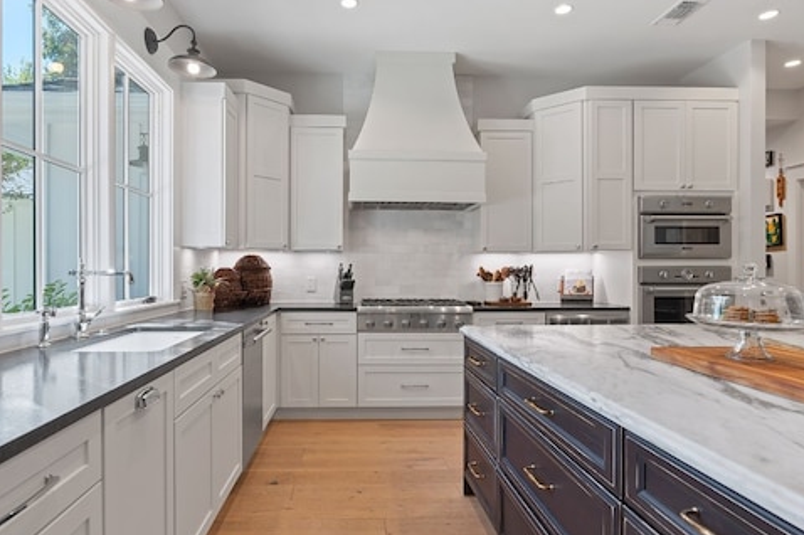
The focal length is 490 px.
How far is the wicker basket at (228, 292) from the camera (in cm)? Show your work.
Endpoints: (228, 267), (228, 311)
True size ≈ 32.9 cm
Apparent size = 311 − 267 = 44 px
Distance from the camera = focal length × true size / apparent size = 490 × 32.9 / 44 = 366.4 cm
